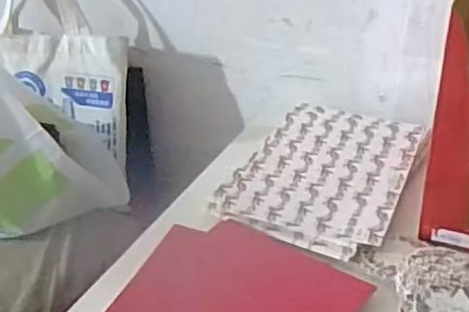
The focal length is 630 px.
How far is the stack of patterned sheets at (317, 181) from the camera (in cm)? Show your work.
Edge pixels: (220, 184), (381, 244)
Actual size ≈ 20.6 cm
Apparent size = √((381 - 220)² + (244 - 184)²) = 172 px
Depth = focal length · actual size / apparent size = 630 · 20.6 / 172 = 75.5 cm
